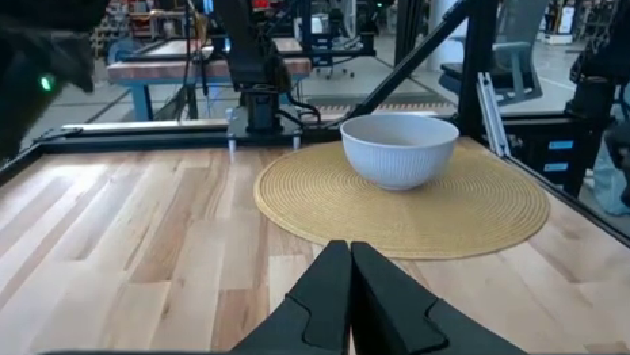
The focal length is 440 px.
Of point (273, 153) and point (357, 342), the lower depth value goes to point (357, 342).
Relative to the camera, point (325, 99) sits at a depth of 321 cm.
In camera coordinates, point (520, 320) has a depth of 35 cm.
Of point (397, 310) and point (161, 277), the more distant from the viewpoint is point (161, 277).
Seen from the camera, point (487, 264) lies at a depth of 42 cm.
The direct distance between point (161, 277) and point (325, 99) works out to 288 cm.
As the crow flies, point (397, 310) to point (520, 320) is 33 cm.
